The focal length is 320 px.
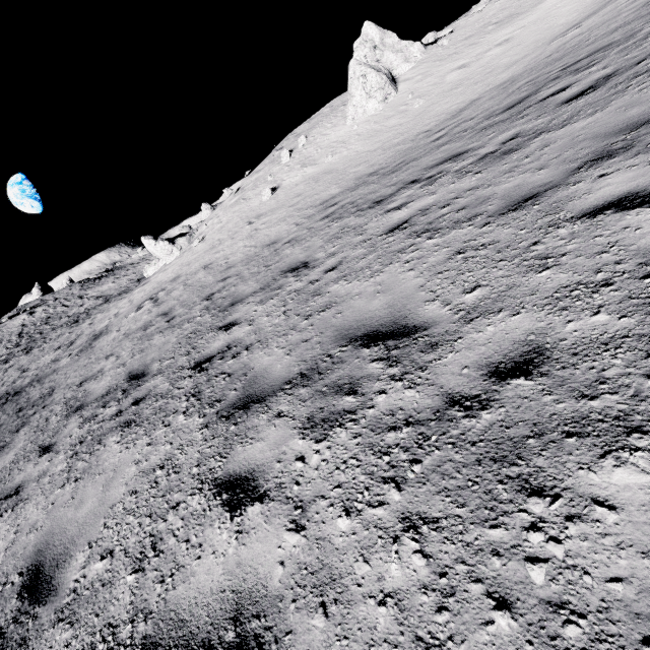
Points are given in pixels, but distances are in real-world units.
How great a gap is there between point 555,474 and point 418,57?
22.4 m

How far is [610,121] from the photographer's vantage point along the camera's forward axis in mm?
4297

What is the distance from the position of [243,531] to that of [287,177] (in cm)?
1752

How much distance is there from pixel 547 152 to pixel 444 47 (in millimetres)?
17185

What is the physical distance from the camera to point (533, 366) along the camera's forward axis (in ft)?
6.91

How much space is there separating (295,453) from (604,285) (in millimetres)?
2603

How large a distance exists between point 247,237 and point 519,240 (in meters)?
11.1

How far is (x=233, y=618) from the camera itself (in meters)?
1.88

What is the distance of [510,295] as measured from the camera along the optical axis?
2.75m

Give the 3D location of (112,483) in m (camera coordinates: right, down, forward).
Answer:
(-2.53, 1.89, 3.87)

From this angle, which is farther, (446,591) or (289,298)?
(289,298)

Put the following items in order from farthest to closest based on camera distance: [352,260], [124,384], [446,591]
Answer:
[124,384] → [352,260] → [446,591]

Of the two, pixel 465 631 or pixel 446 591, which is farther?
pixel 446 591

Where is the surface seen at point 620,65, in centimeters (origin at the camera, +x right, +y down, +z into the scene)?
(535, -470, 589)

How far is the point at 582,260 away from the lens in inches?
102

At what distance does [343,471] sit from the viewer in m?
2.26

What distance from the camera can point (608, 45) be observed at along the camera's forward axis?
719cm

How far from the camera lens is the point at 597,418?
1.66 m

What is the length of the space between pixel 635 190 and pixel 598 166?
89 cm

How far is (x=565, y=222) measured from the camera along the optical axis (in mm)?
3104

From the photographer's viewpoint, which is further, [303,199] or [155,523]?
[303,199]

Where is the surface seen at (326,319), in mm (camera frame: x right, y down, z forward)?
(21, -76, 4402)

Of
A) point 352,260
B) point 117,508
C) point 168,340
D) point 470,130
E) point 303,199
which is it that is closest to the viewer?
point 117,508
